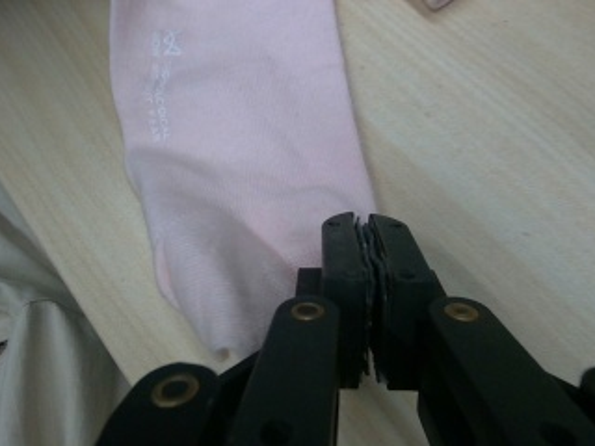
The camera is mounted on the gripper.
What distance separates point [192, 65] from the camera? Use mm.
The depth is 133 millimetres.
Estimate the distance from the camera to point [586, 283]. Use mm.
About 103 millimetres from the camera.
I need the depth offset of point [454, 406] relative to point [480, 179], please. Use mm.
I'd say -57 millimetres.
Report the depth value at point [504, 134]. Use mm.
Roughly 117 millimetres from the viewpoint.
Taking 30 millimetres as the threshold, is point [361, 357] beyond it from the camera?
yep
